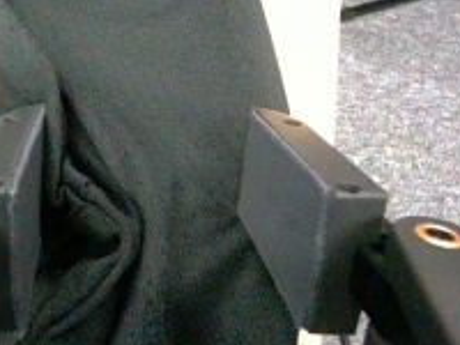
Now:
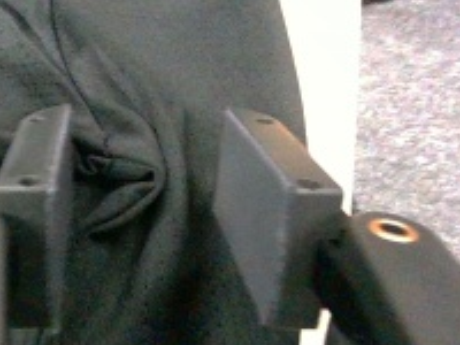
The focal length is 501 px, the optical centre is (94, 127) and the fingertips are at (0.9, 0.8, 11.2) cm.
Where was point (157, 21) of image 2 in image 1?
[136, 53]
